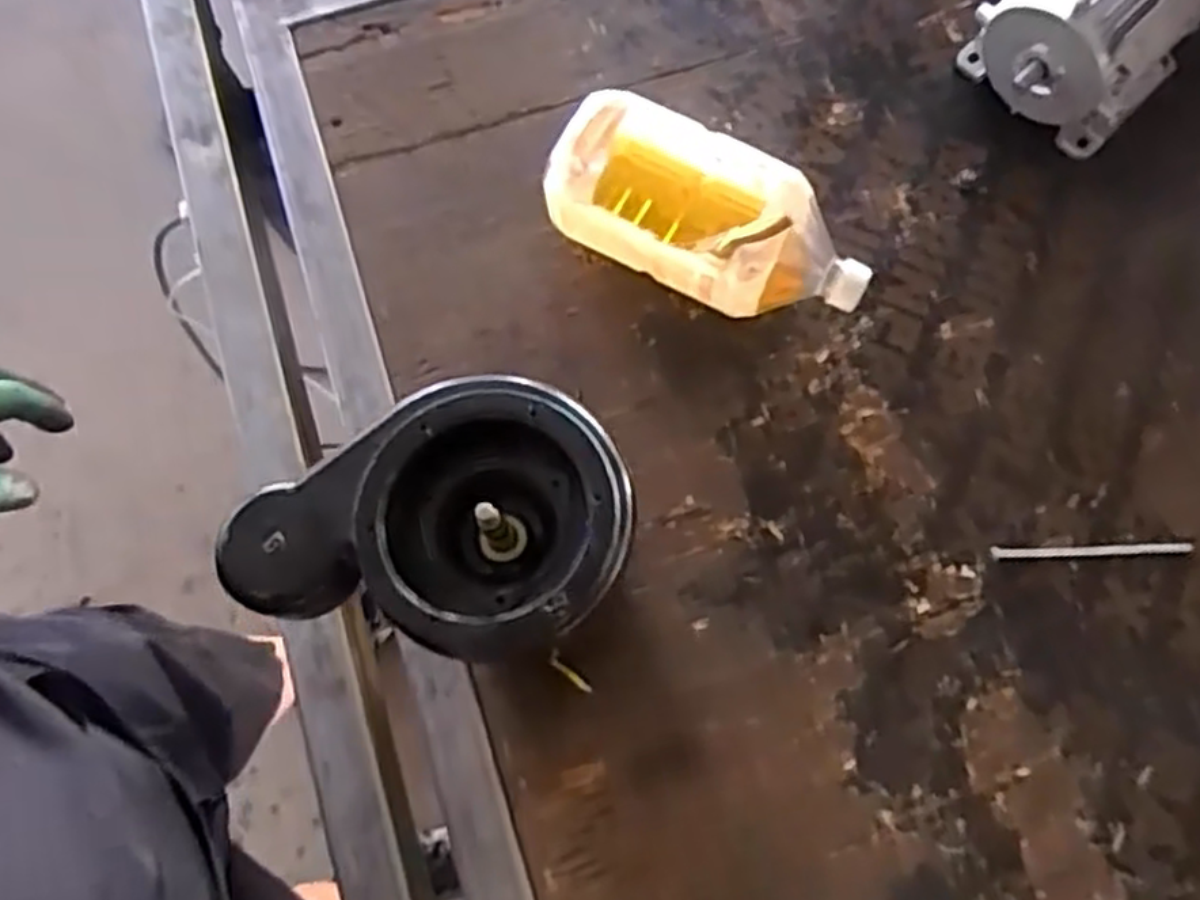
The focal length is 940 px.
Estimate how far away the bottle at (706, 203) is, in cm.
60.9
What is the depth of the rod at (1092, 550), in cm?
58.0
